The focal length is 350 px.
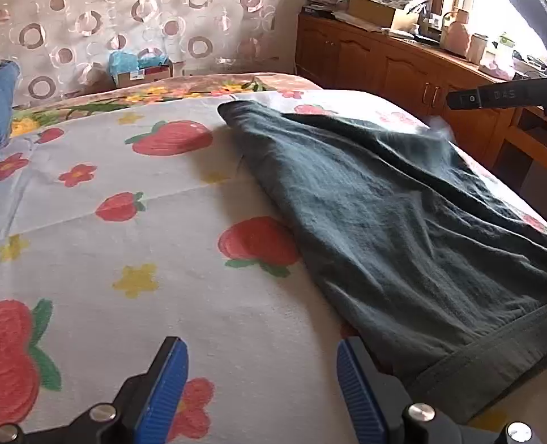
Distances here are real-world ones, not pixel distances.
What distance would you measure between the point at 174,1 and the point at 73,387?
2.06m

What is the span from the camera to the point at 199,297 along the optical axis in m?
0.17

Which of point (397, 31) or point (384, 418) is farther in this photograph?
point (397, 31)

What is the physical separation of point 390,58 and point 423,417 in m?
1.72

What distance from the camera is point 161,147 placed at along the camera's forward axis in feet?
0.98

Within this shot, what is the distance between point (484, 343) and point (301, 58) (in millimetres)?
2281

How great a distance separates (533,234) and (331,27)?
193.6 cm

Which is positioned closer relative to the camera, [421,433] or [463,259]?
[421,433]

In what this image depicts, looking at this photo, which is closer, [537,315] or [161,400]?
[161,400]

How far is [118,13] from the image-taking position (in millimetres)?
1530

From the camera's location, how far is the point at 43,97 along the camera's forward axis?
5.140 feet

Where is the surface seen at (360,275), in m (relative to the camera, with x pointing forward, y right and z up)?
(0.178, 0.046, -0.028)

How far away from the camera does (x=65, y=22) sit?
4.581 feet

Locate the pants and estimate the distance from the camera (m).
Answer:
[410,232], 0.219 m

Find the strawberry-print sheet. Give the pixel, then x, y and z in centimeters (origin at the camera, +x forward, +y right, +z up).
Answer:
(132, 243), at (20.2, -8.7, -1.2)

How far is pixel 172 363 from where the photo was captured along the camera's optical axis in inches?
3.87

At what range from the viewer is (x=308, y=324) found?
16.8 centimetres

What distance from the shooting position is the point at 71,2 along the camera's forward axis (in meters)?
1.35

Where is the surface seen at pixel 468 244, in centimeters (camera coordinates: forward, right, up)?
(21.3, 13.5, -1.2)
